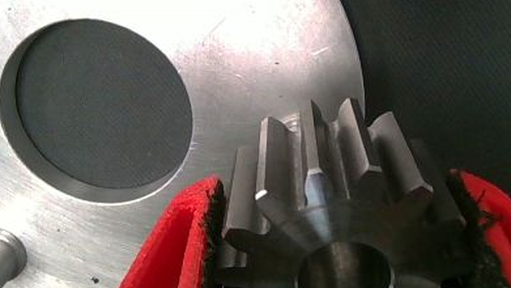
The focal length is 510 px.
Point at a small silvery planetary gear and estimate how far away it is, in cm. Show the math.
Position in the image: (344, 227)
Opposite edges: (224, 227), (461, 241)
Size in pixels = sqrt((461 - 224)^2 + (241 - 227)^2) = 237 px
Actual size: about 3.8 cm
Depth = focal length * actual size / size in pixels = 510 * 3.8 / 237 = 8.2 cm
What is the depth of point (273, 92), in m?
0.124
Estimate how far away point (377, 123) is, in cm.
9.8
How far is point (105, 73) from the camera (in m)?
0.130
